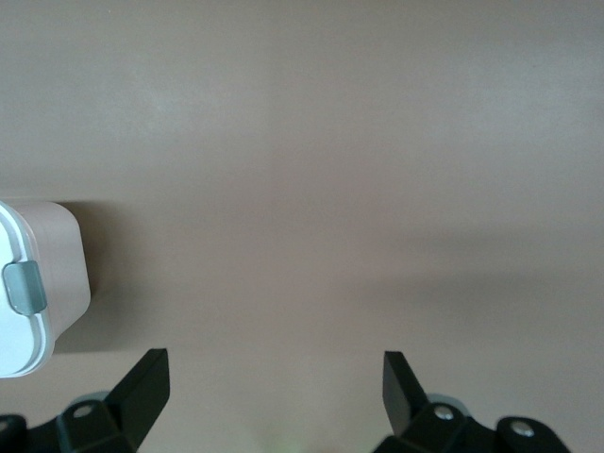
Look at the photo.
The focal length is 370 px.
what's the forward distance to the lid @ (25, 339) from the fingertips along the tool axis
Still 27.4 cm.
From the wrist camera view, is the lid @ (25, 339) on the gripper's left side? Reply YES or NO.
YES
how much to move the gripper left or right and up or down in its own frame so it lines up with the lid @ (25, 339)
Shift 33.0 cm to the left and 11.0 cm down.
